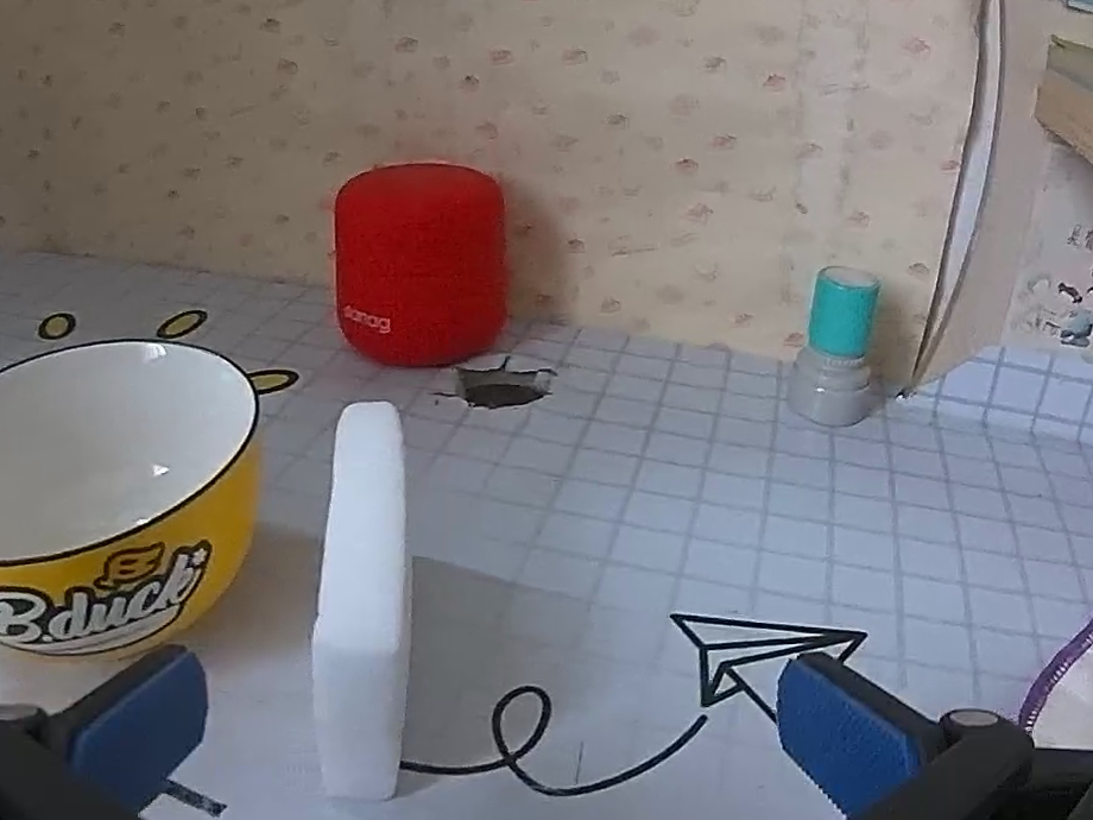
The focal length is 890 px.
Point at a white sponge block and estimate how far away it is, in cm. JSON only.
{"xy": [359, 645], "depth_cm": 18.6}
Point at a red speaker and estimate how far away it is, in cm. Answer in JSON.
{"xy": [424, 227], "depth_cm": 37.0}
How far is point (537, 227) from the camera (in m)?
0.423
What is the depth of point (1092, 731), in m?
0.205
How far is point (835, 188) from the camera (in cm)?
36.0
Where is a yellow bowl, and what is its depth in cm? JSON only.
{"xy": [75, 506], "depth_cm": 27.4}
